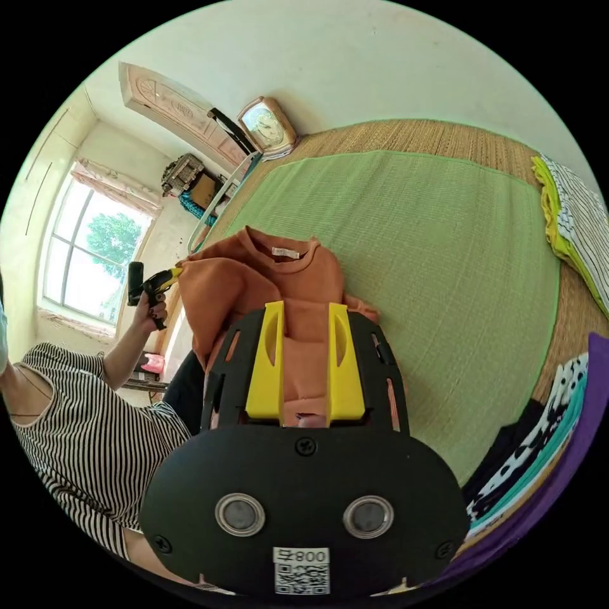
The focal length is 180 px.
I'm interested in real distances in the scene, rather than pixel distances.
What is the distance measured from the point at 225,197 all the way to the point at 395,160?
240.3cm

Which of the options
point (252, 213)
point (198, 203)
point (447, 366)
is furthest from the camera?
point (198, 203)

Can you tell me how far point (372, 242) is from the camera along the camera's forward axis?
34.9cm

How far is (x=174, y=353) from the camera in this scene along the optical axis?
2602 millimetres

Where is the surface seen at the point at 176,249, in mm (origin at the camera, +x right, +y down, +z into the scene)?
(-2360, -1076, 2576)

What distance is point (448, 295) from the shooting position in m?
0.239

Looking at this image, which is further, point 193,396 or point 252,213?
point 252,213

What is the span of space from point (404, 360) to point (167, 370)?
3.878 m

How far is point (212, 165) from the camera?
1.616 metres

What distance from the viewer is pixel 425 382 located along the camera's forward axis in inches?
8.73

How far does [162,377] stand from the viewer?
107.97 inches

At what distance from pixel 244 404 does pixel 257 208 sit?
2.822 ft

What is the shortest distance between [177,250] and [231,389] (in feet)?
11.847

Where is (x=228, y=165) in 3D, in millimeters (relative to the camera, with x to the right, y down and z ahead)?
(-968, -1757, 1633)

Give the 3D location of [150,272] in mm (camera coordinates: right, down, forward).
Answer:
(-2826, -667, 2408)

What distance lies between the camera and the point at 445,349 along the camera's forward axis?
0.222 metres

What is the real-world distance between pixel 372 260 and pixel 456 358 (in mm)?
237

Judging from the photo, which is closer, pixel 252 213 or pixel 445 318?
pixel 445 318

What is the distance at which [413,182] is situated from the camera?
31.8 cm

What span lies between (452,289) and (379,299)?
0.439 ft

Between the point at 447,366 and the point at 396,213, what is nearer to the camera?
the point at 447,366

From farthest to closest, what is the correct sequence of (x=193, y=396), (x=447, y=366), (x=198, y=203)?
(x=198, y=203) → (x=193, y=396) → (x=447, y=366)

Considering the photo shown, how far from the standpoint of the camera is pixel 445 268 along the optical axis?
250 millimetres
